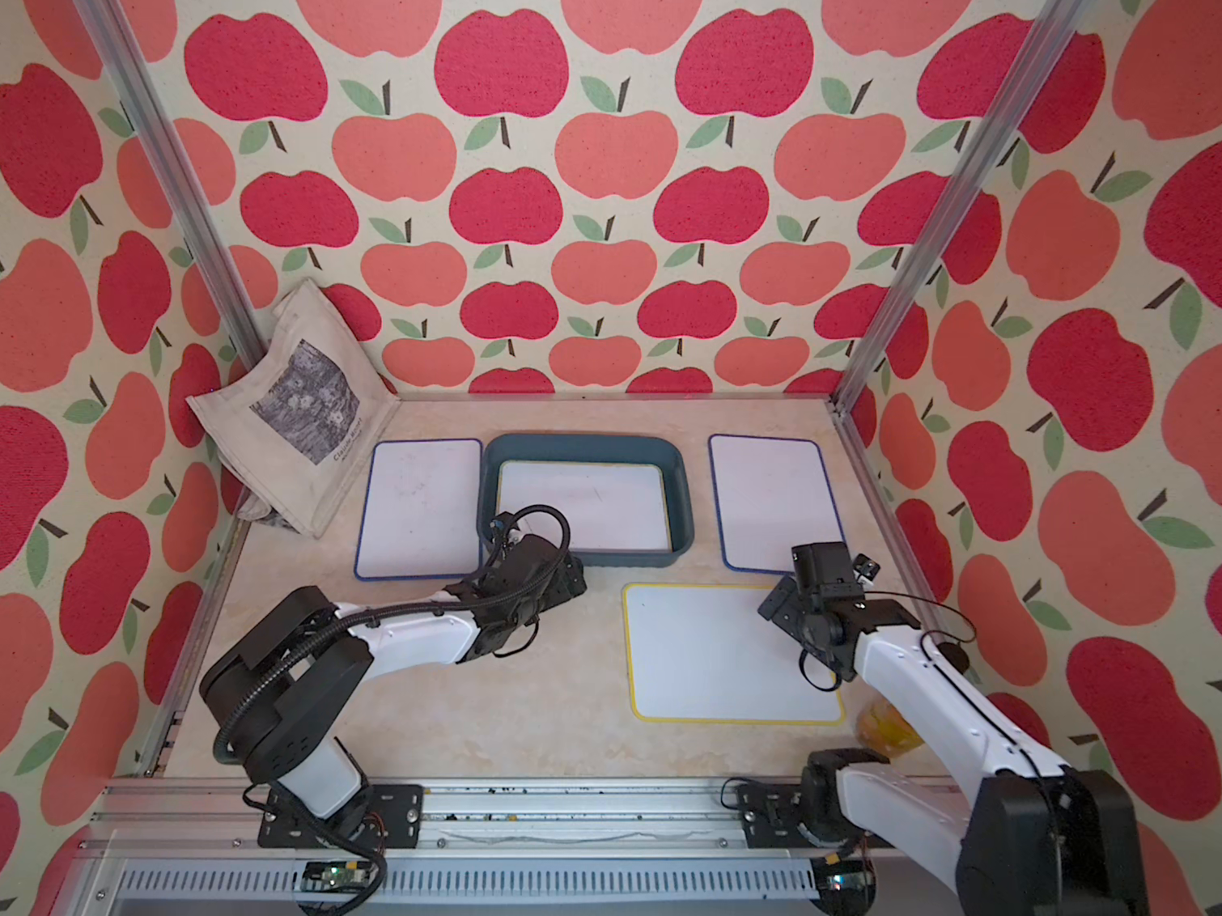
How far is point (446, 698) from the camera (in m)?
0.855
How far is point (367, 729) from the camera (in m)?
0.827
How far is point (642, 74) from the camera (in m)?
0.834
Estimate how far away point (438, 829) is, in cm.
75.0
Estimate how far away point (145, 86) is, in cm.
80.6
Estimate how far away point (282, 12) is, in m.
0.773
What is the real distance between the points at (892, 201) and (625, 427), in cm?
57.5
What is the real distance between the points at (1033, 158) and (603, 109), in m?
0.590
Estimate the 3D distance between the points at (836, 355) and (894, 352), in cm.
10.2
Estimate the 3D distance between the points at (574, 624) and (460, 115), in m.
0.784
